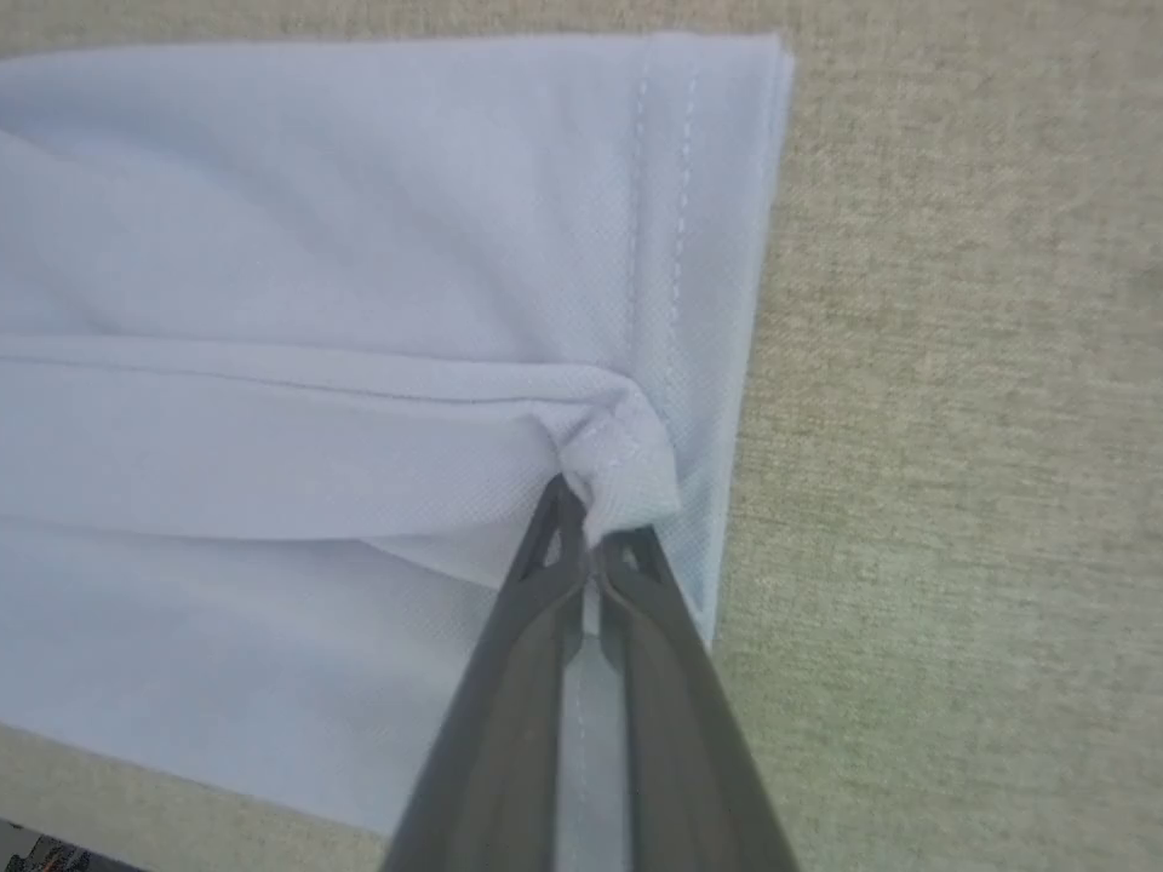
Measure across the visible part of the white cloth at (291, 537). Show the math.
Real span: about 14.9 cm
Edge pixels: (291, 45), (291, 805)
Span in pixels = 805 - 45 = 760 px
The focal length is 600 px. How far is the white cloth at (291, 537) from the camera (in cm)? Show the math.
Distance from the camera = focal length * real span / span in pixels = 600 * 14.9 / 760 = 11.8 cm
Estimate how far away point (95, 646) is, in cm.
13.0
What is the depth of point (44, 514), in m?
0.124
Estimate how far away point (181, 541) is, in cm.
12.1
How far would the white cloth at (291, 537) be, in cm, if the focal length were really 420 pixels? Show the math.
Distance from the camera = focal length * real span / span in pixels = 420 * 14.9 / 760 = 8.2 cm
